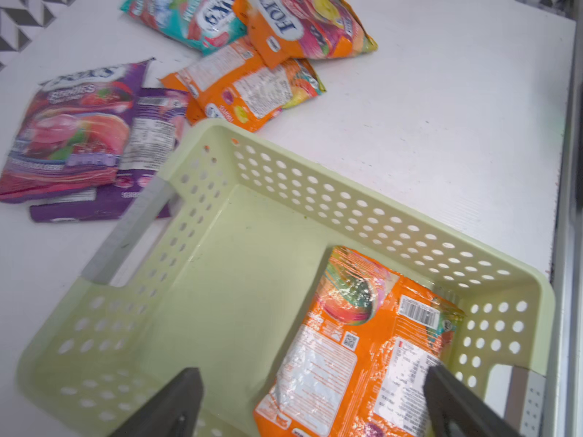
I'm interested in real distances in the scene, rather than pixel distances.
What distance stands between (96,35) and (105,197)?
0.872 ft

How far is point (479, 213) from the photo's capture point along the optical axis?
28.1cm

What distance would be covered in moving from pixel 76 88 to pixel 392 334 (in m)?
0.42

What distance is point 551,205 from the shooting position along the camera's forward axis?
11.26 inches

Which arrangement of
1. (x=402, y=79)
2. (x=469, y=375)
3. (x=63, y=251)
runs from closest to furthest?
(x=469, y=375), (x=63, y=251), (x=402, y=79)

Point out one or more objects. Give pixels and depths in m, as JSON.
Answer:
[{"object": "orange bag", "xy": [358, 340], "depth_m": 0.215}, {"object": "basket", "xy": [347, 211], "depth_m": 0.222}]

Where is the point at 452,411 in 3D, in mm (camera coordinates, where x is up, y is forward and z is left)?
(-57, 72, -50)

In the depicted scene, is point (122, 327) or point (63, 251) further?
point (63, 251)

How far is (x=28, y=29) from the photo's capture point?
0.38 metres

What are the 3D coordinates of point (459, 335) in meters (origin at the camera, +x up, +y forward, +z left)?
(-0.103, 0.219, -0.157)

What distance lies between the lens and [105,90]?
11.54 inches

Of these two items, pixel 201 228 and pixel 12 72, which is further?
pixel 12 72

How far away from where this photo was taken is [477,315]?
0.21m

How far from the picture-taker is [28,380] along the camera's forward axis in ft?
0.51

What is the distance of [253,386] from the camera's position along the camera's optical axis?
0.701 feet

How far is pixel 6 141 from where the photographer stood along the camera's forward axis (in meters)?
0.32

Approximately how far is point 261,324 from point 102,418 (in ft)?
0.41

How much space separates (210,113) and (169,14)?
0.547ft
